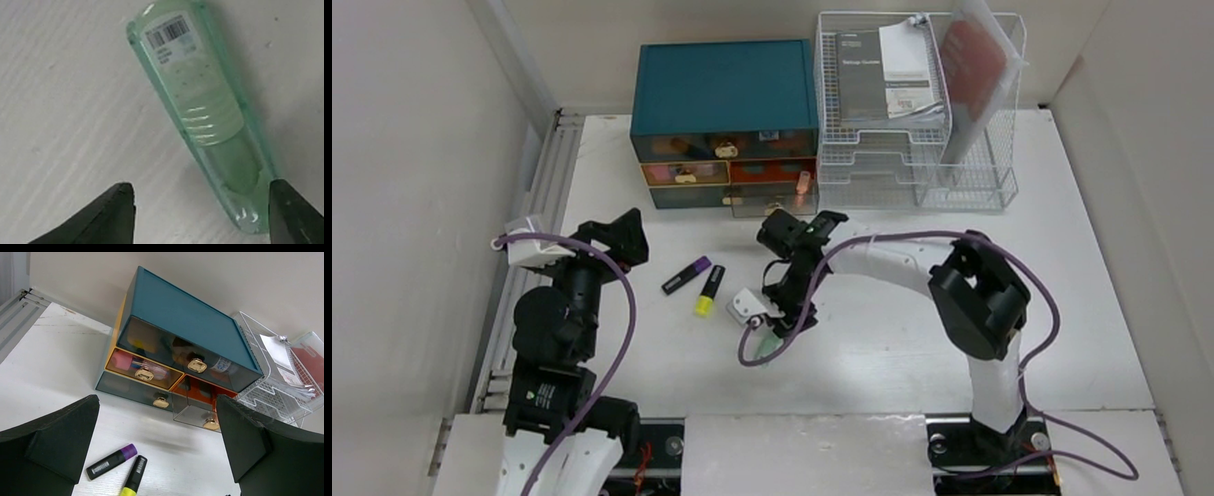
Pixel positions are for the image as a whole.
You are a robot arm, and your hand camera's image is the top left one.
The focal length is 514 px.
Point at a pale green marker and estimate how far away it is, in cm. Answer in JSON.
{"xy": [199, 92], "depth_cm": 16.2}
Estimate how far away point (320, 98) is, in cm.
17.3
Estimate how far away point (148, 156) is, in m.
0.179
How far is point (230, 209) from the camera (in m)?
0.176
